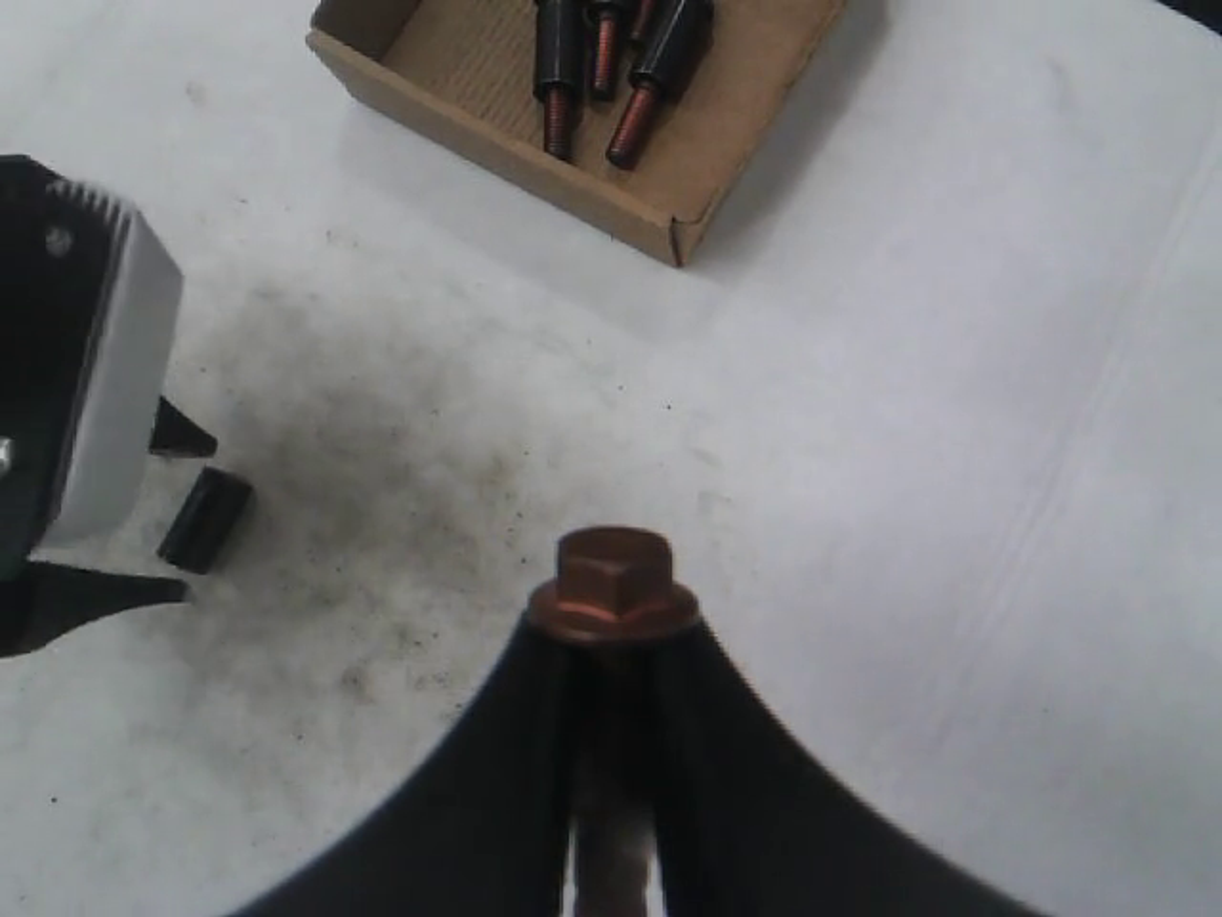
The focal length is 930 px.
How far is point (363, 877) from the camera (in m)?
0.06
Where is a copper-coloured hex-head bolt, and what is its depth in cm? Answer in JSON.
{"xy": [613, 593], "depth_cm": 10.1}
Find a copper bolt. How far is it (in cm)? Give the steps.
Position in the image: (634, 128)
Endpoints: (617, 167), (653, 86)
Apparent span = √((653 - 617)² + (167 - 86)²) = 89 px
True span ≈ 3.2 cm
Depth = focal length · true span / apparent span = 930 · 3.2 / 89 = 33.4 cm
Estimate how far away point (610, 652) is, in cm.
10.0
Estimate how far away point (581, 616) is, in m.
0.10
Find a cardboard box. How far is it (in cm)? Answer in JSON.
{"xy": [440, 65], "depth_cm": 36.5}
